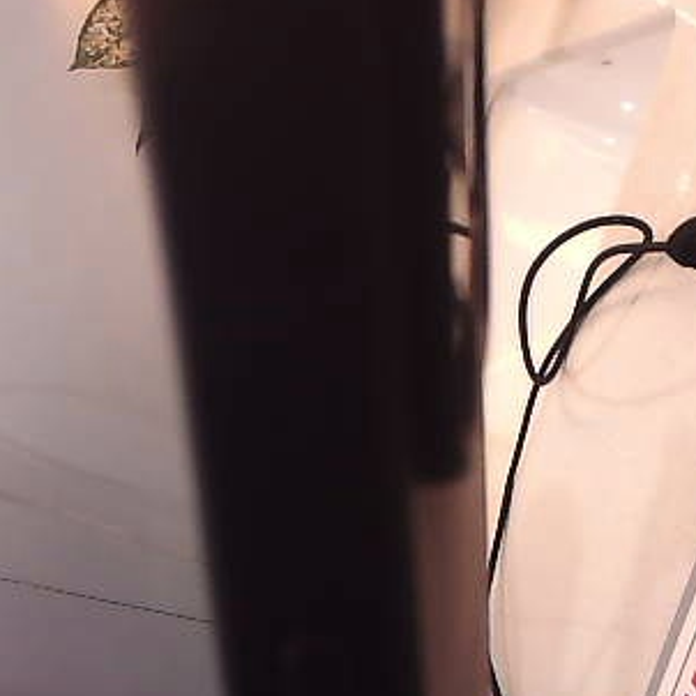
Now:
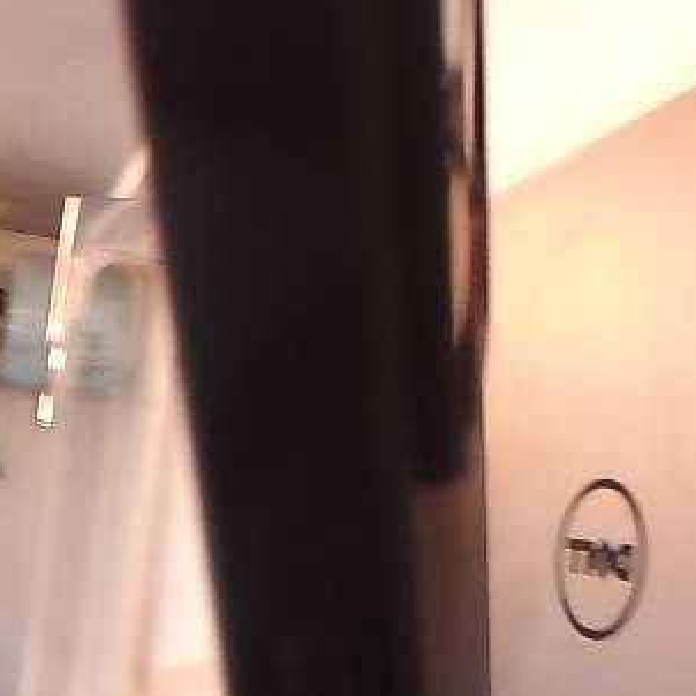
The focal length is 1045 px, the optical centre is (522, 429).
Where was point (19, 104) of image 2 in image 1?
out of view
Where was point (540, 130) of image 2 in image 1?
out of view
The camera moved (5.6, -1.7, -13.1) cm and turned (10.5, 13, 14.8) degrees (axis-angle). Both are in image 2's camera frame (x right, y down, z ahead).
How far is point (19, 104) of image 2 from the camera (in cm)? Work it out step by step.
In image 1: out of view, so can't triangulate
Depth by eye: about 81.0 cm
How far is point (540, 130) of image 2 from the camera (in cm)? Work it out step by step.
In image 1: out of view, so can't triangulate
Depth by eye: about 33.2 cm
